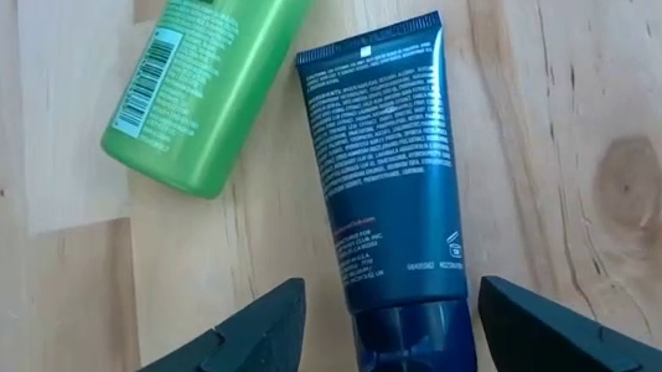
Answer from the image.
Q: Which way, right or left, should you tell someone standing behind the camera and facing the same way to turn so the green bottle at (198,84) is straight ahead?
A: left
Q: If the image were flipped only top to bottom, which side of the green bottle at (198,84) would the navy tube be on, left or right?
A: right
